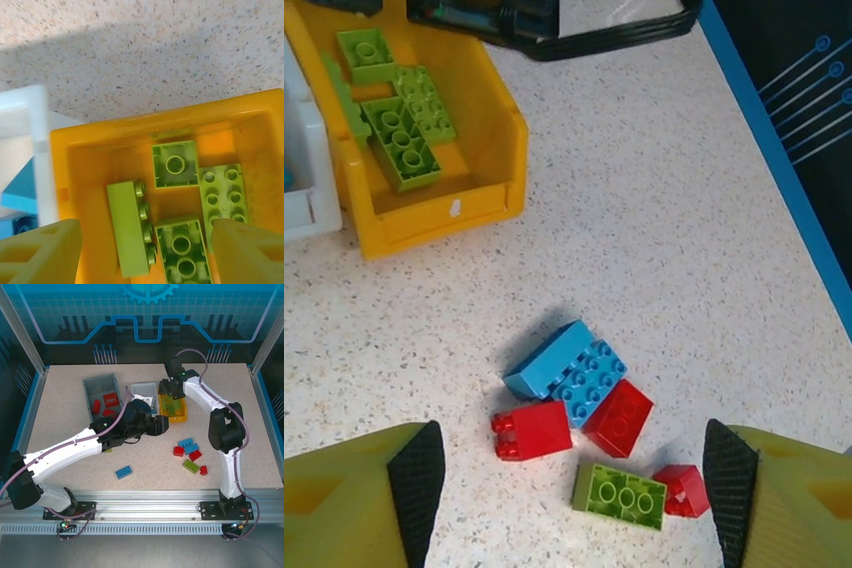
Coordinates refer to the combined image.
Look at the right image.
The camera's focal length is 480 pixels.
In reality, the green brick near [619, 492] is 3.1 cm wide.
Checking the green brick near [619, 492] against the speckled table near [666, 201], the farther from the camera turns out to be the speckled table.
